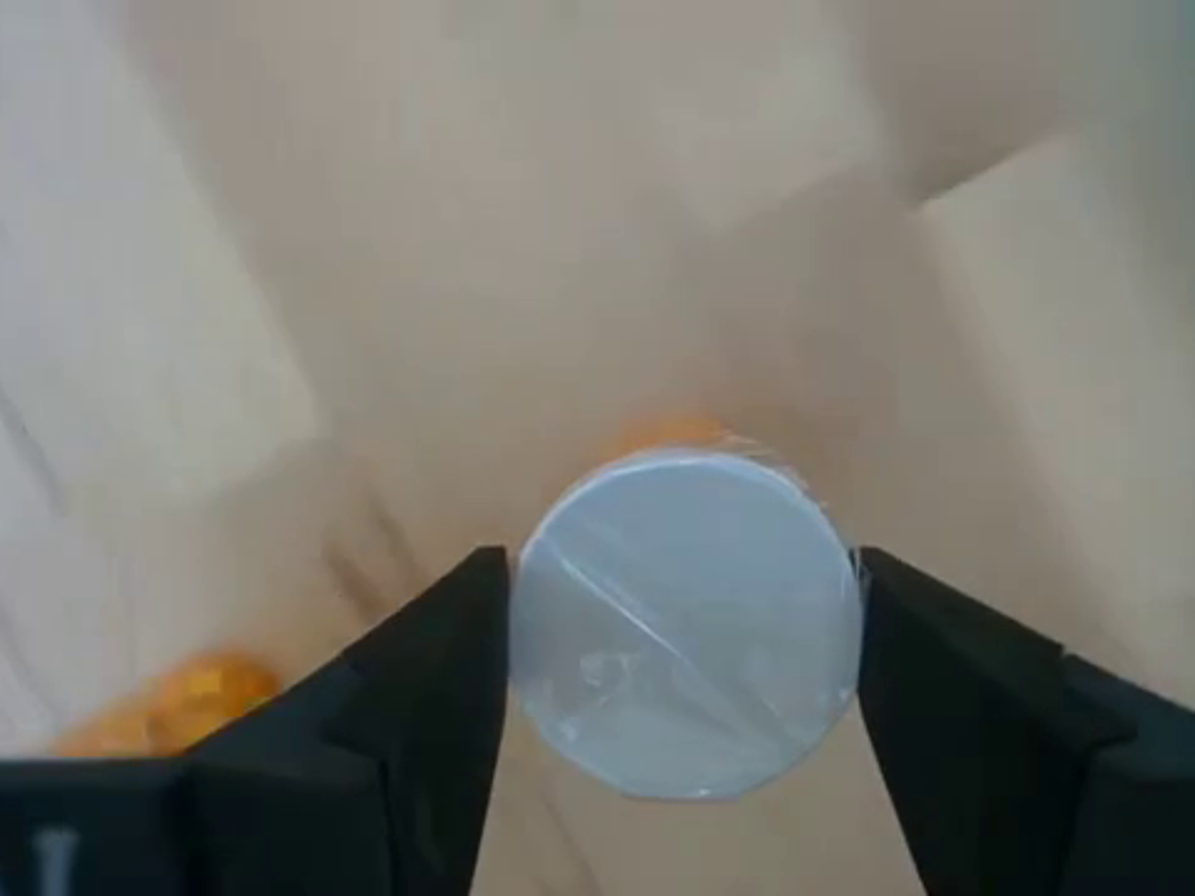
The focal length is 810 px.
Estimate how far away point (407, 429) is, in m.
0.18
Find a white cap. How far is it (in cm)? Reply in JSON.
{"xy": [688, 601], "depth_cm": 8.7}
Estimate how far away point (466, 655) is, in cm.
7.7
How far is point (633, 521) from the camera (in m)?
0.09
